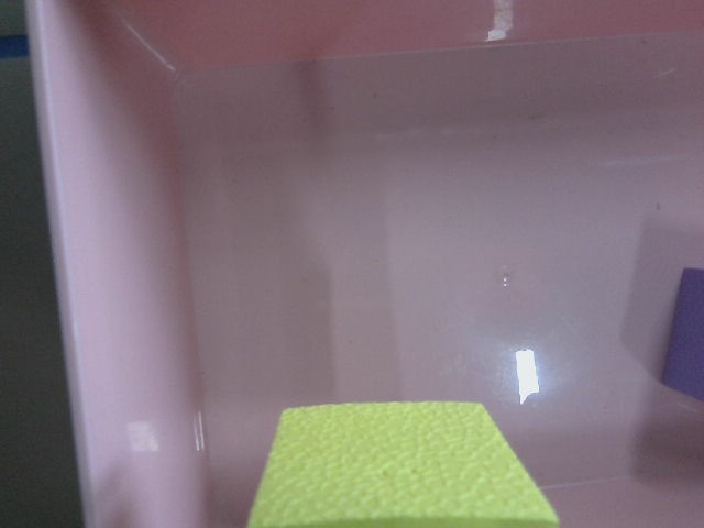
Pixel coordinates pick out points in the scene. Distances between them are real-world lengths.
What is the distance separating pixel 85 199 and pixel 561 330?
8.59 inches

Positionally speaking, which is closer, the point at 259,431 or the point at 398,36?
the point at 398,36

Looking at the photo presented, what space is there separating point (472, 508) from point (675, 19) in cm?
25.0

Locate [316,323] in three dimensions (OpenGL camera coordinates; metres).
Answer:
(-0.018, -0.028, -0.249)

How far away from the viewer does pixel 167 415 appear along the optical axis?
0.670ft

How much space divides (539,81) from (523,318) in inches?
4.57

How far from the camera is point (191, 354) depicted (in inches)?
9.42

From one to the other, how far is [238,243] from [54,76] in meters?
0.114

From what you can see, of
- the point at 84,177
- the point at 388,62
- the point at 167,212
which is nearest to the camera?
the point at 84,177

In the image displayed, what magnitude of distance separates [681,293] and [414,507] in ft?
0.754

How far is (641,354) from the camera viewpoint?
260 mm

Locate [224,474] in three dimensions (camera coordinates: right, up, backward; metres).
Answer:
(-0.062, -0.101, -0.250)

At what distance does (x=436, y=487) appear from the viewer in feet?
0.311

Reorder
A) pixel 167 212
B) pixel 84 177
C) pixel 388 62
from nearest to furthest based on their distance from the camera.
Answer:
pixel 84 177
pixel 167 212
pixel 388 62

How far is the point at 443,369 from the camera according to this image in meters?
0.254

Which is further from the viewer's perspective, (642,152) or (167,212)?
(642,152)

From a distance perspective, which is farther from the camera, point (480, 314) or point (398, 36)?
point (480, 314)

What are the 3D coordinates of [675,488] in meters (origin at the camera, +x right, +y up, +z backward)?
(0.160, -0.110, -0.252)

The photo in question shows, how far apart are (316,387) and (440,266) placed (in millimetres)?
85

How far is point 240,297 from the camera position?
24.6 cm

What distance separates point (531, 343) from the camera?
0.256 metres

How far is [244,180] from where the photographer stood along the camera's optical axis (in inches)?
9.57

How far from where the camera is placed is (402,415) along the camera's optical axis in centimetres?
12.5
